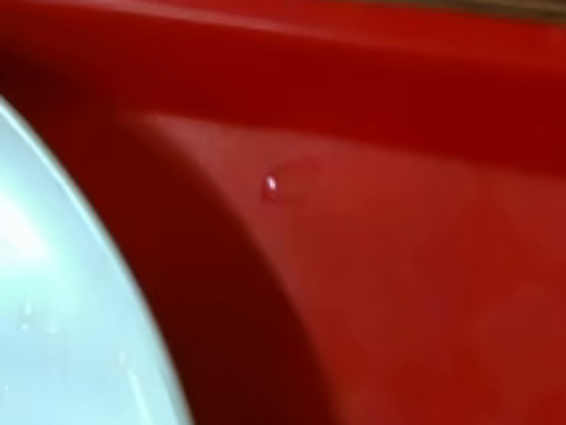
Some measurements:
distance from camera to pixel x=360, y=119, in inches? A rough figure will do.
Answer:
4 inches
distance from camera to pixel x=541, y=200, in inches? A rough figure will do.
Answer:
4 inches
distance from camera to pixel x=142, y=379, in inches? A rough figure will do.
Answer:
4 inches
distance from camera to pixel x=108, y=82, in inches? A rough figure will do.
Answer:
5 inches
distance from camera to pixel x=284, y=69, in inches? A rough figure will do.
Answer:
4 inches
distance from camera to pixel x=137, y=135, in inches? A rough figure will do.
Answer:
5 inches
